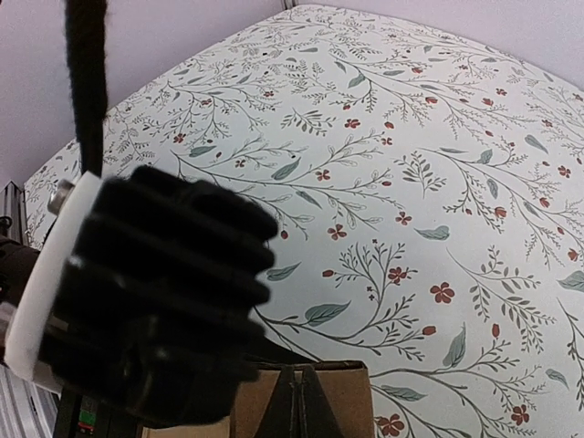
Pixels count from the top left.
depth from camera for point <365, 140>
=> 29.7 centimetres
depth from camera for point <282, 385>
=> 7.7 centimetres
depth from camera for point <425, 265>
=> 21.1 centimetres
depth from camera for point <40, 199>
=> 36.1 centimetres
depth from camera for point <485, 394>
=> 14.9 centimetres
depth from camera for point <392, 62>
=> 38.5 centimetres
